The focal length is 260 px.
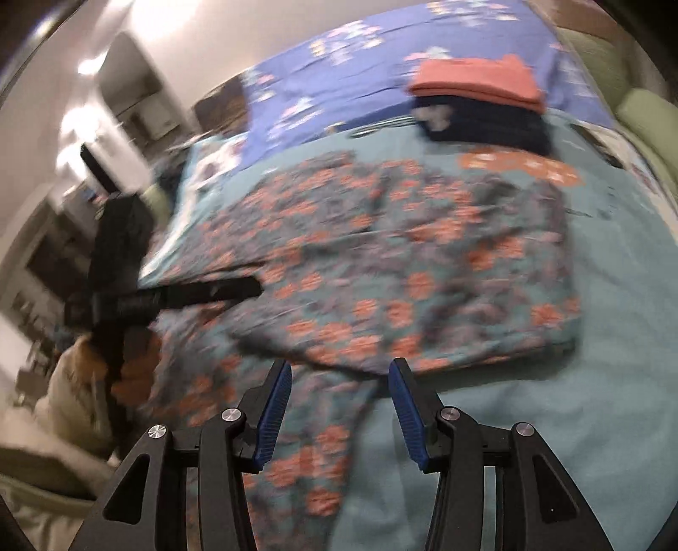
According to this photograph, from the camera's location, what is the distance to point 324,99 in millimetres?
777

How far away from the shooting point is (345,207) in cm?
25.9

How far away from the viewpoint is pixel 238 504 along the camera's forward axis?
43 millimetres

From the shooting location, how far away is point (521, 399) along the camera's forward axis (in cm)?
10.6

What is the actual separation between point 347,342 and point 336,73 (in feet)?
3.71

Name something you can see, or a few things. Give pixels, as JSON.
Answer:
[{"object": "bed", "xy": [615, 382]}]

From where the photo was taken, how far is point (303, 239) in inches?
9.96

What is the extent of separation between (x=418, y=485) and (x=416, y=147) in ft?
1.20

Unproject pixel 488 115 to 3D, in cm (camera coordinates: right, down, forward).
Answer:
(18.6, -23.0, 23.0)

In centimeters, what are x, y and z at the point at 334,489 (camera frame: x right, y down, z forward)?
(-0.4, 10.1, 11.2)

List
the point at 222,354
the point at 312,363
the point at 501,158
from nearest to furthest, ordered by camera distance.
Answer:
1. the point at 312,363
2. the point at 222,354
3. the point at 501,158

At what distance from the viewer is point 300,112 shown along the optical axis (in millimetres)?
842

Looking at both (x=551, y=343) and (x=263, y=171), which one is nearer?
(x=551, y=343)

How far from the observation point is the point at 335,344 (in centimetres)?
16.5

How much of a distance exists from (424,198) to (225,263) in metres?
0.23

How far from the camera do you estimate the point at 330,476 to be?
116mm

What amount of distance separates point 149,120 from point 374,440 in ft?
14.75

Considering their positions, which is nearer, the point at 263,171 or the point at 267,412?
the point at 267,412
